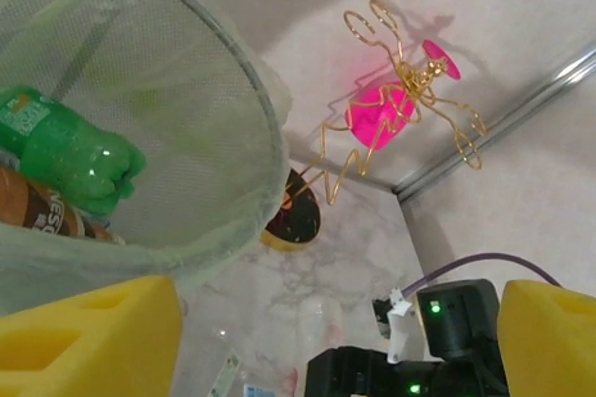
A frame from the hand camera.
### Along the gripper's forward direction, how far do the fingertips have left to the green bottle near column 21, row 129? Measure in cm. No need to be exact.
24

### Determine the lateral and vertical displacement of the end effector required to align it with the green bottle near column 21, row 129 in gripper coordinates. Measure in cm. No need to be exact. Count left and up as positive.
[23, -9]

